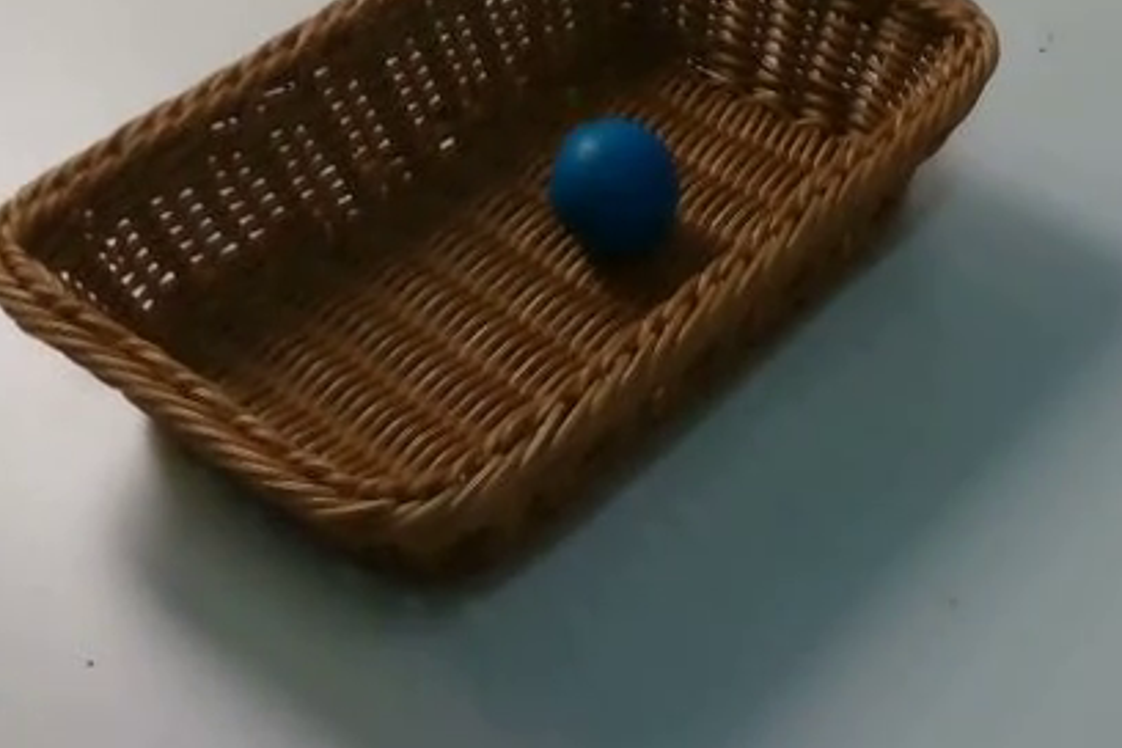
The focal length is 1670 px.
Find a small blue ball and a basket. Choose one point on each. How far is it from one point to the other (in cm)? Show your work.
Small blue ball: at (614, 182), depth ≈ 54.2 cm
Basket: at (314, 259), depth ≈ 56.9 cm
Difference in the image plane ≈ 10.6 cm
Depth difference = 56.9 - 54.2 = 2.7 cm
Straight-line distance = sqrt(difference in the image plane^2 + depth difference^2) = sqrt(10.6^2 + 2.7^2) = 10.9 cm
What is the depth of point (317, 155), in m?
0.569
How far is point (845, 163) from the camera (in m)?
0.515
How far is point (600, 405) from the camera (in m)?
0.450
